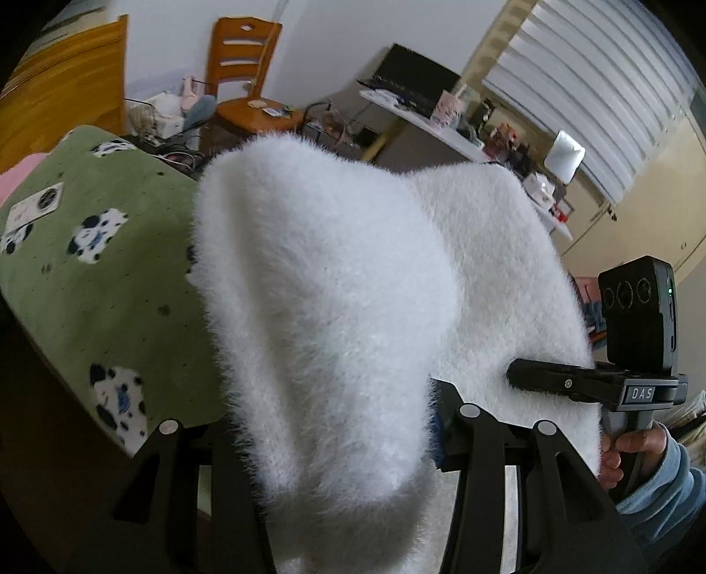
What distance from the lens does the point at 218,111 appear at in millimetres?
877

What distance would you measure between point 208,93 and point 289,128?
0.436 meters

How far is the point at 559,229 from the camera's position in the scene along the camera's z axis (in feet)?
2.675

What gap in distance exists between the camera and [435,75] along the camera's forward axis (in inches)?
36.40

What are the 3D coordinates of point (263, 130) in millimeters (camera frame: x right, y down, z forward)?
(-371, -667, 924)

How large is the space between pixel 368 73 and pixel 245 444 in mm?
1534

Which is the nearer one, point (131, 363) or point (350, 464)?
point (350, 464)

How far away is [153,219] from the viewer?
12.91 inches

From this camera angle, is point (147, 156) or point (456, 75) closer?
point (147, 156)

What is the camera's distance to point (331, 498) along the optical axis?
0.062 m

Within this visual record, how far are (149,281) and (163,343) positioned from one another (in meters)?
0.087

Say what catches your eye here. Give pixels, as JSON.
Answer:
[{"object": "fluffy white garment", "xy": [334, 300]}, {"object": "green blanket", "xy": [101, 282]}]

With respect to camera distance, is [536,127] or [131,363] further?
[536,127]

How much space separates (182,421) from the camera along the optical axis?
0.766ft

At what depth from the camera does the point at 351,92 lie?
1.156 metres

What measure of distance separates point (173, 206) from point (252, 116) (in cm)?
88.3

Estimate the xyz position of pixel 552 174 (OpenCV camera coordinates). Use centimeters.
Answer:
(90.3, -53.9, 90.4)

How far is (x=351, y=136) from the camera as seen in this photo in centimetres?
112.5
